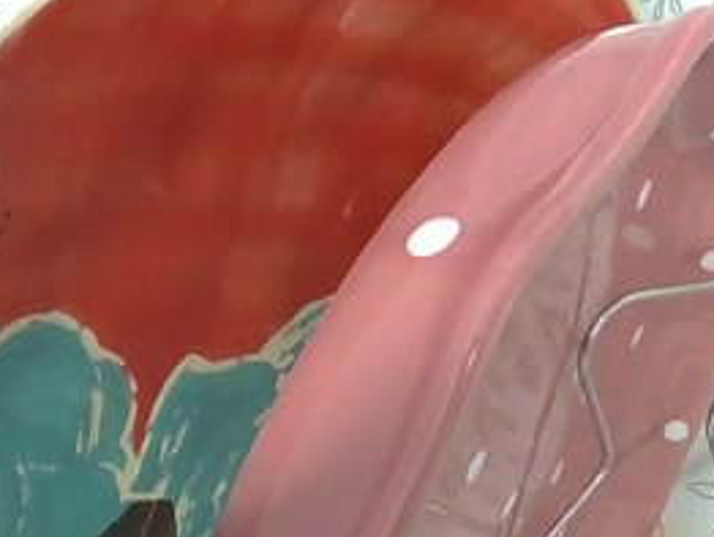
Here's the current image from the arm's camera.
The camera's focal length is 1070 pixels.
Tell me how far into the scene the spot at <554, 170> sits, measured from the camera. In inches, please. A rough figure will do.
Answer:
That's 5 in.
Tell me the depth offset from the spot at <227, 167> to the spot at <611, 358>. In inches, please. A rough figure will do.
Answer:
2 in, approximately.
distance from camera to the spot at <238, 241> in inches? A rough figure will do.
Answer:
Its depth is about 8 in.
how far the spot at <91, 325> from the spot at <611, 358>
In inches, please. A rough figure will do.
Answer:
Somewhere around 4 in.
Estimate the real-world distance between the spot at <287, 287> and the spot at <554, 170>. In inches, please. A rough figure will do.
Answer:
It comes to 4 in.
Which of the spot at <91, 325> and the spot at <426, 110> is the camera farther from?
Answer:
Farther: the spot at <426, 110>
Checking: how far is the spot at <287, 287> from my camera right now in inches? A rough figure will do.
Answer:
I'd say 8 in.
